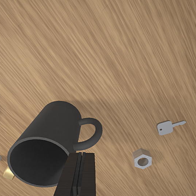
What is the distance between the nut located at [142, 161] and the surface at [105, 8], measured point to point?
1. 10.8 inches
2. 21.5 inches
1.
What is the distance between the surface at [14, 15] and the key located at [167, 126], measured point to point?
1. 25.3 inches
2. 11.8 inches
2.
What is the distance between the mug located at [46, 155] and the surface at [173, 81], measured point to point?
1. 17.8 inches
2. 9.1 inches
2.
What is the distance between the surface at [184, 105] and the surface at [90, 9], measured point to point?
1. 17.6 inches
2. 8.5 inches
2.
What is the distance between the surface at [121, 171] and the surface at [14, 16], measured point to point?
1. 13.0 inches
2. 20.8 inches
1.
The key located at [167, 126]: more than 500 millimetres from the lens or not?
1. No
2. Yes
1.
